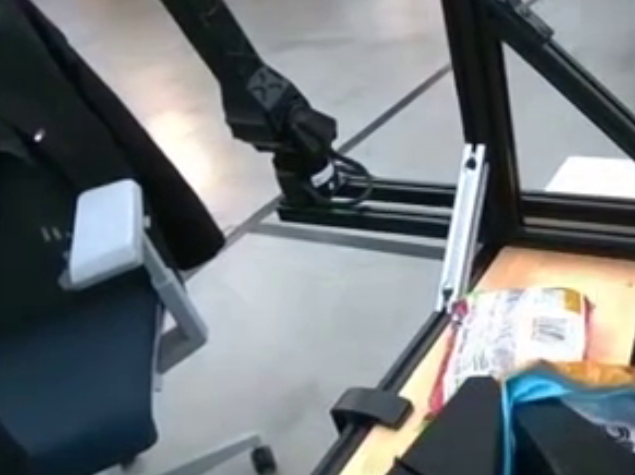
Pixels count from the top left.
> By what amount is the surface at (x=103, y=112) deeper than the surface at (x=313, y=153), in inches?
19.5 inches.
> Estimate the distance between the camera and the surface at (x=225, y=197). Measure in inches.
114.9 inches.
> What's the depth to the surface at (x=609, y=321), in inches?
20.9 inches.
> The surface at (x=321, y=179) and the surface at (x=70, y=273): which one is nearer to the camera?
The surface at (x=321, y=179).
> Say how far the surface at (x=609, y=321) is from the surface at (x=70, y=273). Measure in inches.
28.5 inches.
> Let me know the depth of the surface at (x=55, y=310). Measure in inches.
53.9 inches.
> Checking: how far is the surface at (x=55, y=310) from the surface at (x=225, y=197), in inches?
62.3 inches.
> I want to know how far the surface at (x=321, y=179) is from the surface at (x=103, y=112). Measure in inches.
24.2 inches.
